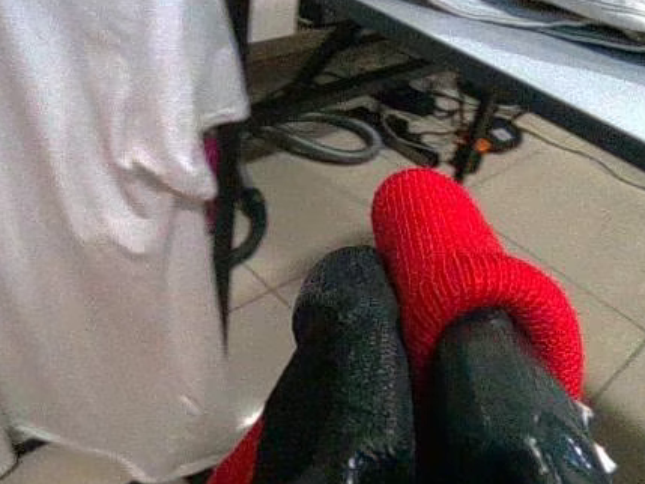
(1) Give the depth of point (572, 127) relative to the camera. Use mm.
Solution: 338
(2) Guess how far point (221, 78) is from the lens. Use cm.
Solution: 47.0
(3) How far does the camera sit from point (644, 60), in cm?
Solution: 40.1
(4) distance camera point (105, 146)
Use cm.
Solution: 49.7
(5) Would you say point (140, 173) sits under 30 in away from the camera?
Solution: yep
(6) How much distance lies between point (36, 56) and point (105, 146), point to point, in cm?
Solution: 8.2
